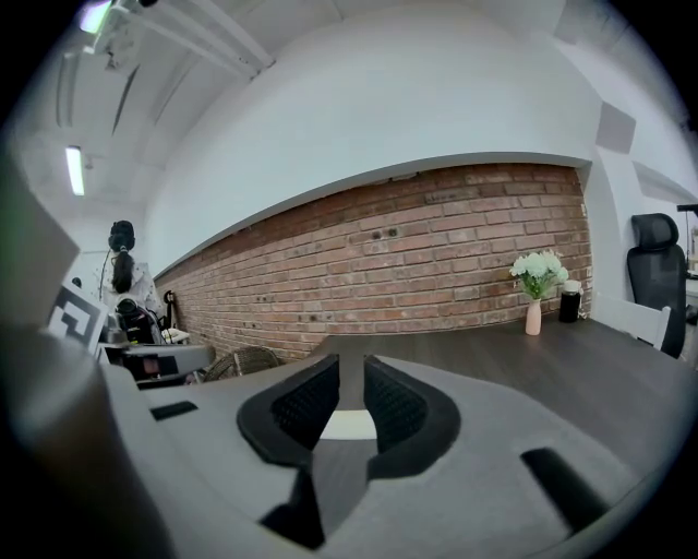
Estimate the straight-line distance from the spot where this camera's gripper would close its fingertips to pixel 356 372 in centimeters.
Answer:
44.3

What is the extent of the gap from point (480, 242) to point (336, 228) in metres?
0.628

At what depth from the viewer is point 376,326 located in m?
0.730

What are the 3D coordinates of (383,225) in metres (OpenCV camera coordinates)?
(0.138, -0.215, 0.683)

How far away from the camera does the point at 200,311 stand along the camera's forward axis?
1.299 meters

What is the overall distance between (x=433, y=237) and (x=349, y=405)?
645mm

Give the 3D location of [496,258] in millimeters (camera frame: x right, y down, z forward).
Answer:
(593, -70, 541)

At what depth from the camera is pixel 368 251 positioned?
714 millimetres

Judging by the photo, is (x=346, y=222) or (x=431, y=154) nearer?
(x=431, y=154)

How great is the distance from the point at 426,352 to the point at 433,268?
0.328 m

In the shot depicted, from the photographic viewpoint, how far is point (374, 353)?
0.566m

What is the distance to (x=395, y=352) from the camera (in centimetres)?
55.3

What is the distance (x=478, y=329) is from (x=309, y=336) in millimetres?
817

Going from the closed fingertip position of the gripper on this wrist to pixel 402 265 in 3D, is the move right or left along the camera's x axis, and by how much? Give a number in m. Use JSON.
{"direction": "right", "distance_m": 0.224}

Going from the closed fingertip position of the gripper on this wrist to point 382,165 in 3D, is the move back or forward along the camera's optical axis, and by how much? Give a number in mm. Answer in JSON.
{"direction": "forward", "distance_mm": 418}

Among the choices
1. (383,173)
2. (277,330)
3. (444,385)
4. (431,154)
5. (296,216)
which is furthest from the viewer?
(277,330)

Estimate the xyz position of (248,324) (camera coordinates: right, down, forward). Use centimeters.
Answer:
(-72.7, 34.8, 102.7)

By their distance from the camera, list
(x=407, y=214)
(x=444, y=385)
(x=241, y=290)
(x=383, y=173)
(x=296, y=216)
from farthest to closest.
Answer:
(x=241, y=290) → (x=296, y=216) → (x=407, y=214) → (x=383, y=173) → (x=444, y=385)

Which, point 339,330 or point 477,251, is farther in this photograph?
point 339,330

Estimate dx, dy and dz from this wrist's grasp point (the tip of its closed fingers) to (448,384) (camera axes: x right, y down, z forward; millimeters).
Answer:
(53, -1, -43)

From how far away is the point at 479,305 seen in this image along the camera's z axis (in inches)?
22.77

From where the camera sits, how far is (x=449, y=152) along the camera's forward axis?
17.47 inches

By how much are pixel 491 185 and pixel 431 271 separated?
46.2cm

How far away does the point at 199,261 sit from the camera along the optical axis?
1.219 m

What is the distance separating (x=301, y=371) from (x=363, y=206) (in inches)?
28.41

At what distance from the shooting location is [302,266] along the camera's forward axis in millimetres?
831
